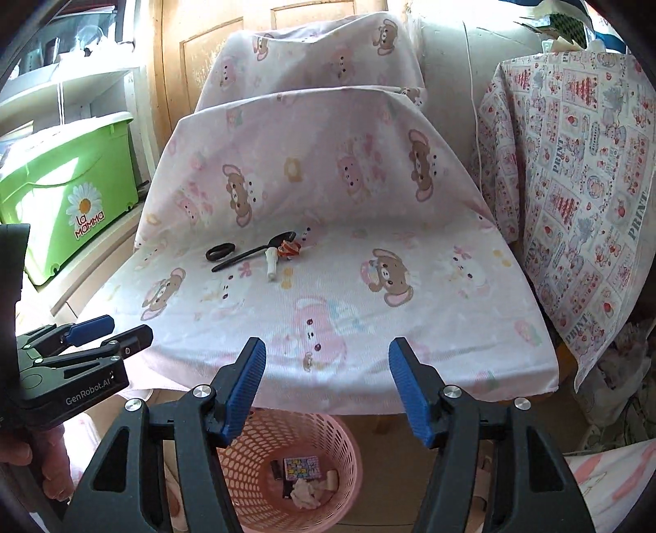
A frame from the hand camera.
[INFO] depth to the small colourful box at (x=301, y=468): 41.1 centimetres.
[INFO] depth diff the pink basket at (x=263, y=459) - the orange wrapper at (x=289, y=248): 13.8 centimetres.
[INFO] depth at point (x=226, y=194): 34.8 centimetres.
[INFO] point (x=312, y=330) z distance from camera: 21.0 centimetres.
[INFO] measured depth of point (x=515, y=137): 32.2 centimetres.
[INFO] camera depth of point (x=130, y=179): 49.4 centimetres.
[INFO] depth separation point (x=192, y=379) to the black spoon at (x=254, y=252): 12.8 centimetres.
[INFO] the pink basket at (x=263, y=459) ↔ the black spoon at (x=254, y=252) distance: 44.5 centimetres.
